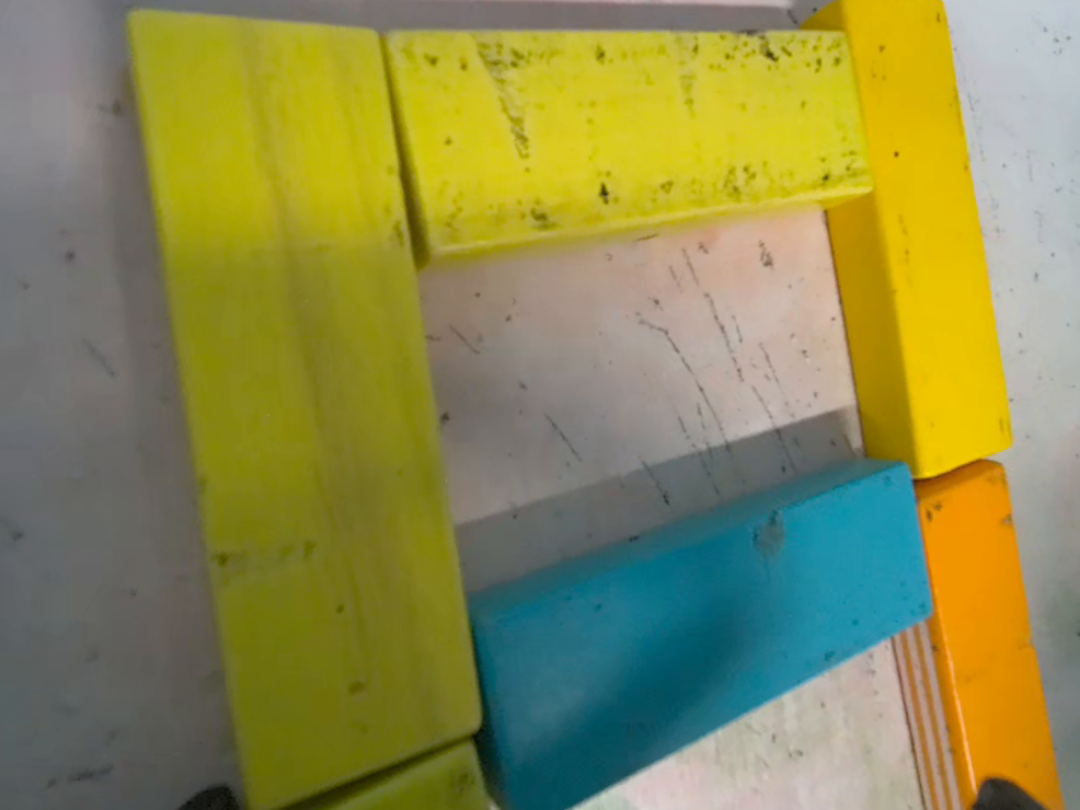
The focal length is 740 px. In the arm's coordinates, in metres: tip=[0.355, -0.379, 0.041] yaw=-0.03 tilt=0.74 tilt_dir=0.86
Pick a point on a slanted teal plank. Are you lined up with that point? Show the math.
Slanted teal plank: pixel (696, 629)
Where the gripper would land, going straight down: (564, 761)
Gap right in the image ~ 0.023 m
Gap up in the image ~ 0.015 m
Image right, in the arm's axes = (cos(yaw), sin(yaw)) = (cos(-0.03), sin(-0.03)) = (1.000, -0.030)
Image up, in the arm's axes = (-sin(yaw), cos(yaw)) = (0.030, 1.000)
Move = gap right * image right + gap up * image up = 0.023 * (1.000, -0.030) + 0.015 * (0.030, 1.000) = (0.023, 0.014) m
Goal = tip + move = (0.355, -0.379) + (0.023, 0.014) = (0.378, -0.365) m
Length of the move = sqrt(0.023**2 + 0.014**2) = 0.027 m
Lined up (within 0.02 m)? 0.027 >= 0.02, so no
